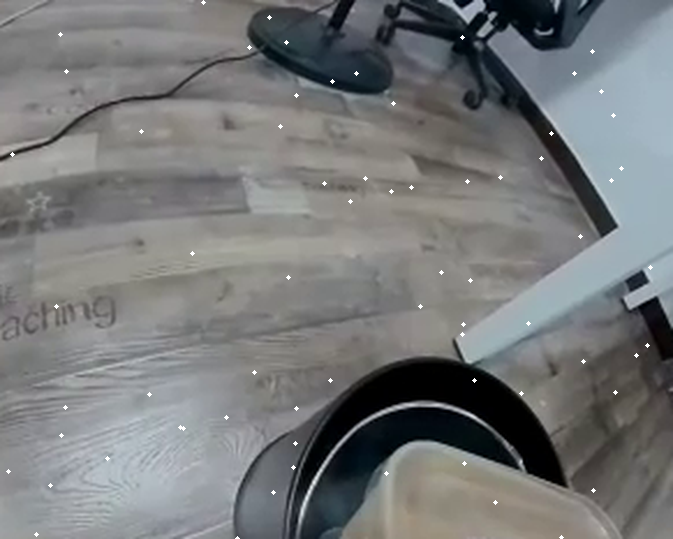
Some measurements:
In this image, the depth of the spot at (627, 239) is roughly 33 centimetres.
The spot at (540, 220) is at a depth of 108 centimetres.
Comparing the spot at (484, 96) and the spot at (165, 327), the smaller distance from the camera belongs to the spot at (165, 327).
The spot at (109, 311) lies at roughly 45 centimetres from the camera.
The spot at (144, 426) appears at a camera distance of 38 centimetres.
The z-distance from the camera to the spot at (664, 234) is 30 centimetres.
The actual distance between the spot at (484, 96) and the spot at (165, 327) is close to 141 centimetres.
